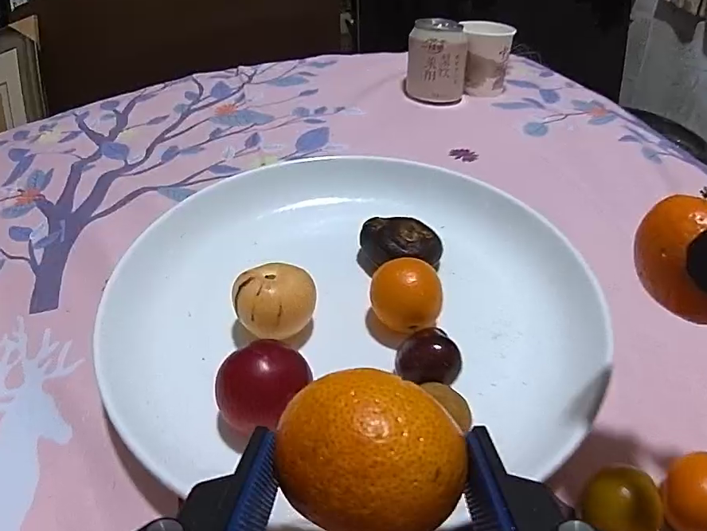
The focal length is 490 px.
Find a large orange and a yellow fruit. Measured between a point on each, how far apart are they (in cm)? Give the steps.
Large orange: at (372, 457), depth ≈ 9.7 cm
Yellow fruit: at (273, 300), depth ≈ 22.0 cm
Offset in the image plane ≈ 5.7 cm
Depth offset = 22.0 − 9.7 = 12.3 cm
Straight-line distance = √(offset in the image plane² + depth offset²) = √(5.7² + 12.3²) = 13.6 cm
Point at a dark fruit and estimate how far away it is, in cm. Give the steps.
Pixel: (400, 241)
Opposite edges: (359, 244), (442, 242)
Size in pixels = √((442 − 359)² + (244 − 242)²) = 83 px
Actual size ≈ 4.7 cm
Depth = focal length × actual size ÷ size in pixels = 490 × 4.7 ÷ 83 = 27.7 cm
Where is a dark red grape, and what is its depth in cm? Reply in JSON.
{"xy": [429, 355], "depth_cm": 20.7}
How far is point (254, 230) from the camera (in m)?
0.302
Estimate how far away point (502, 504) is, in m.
0.087
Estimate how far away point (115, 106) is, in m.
0.497
